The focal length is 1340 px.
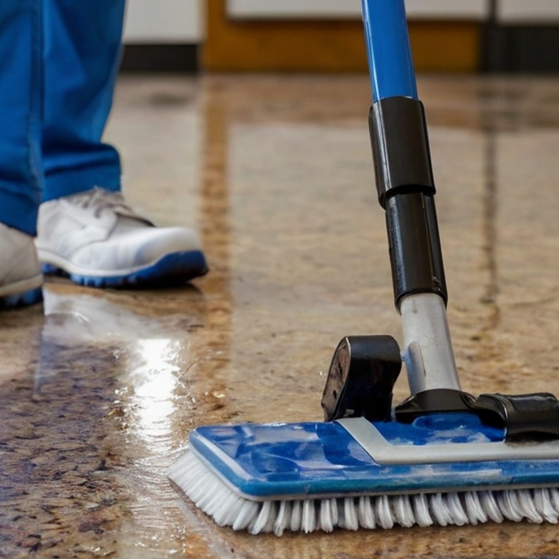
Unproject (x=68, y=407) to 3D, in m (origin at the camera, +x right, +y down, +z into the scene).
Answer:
(-0.14, 0.09, 0.91)

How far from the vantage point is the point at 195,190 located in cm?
192

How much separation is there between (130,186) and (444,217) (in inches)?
19.5

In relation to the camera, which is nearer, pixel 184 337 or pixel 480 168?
pixel 184 337

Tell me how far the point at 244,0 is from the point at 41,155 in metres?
3.02

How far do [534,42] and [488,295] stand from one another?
3.18 metres

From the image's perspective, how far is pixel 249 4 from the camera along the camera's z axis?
4.23 m

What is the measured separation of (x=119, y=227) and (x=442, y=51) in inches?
122

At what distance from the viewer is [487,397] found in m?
0.71

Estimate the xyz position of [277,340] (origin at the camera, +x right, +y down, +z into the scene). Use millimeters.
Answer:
(-2, 50, 1088)

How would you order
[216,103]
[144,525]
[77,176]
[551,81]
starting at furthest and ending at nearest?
1. [551,81]
2. [216,103]
3. [77,176]
4. [144,525]

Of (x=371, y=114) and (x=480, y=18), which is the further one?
(x=480, y=18)

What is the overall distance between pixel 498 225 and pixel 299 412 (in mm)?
818

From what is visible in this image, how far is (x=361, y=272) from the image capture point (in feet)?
4.52

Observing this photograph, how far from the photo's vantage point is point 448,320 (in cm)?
116

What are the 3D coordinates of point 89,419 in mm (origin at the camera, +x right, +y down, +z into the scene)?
(-125, 92, 885)

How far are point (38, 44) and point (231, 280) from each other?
0.29 meters

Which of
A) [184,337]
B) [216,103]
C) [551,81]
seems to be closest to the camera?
[184,337]

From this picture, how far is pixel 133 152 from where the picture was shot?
2333 mm

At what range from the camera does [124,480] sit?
76 centimetres

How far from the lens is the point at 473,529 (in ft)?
2.25

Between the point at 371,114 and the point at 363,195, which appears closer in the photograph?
the point at 371,114

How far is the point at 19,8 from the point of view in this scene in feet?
4.04
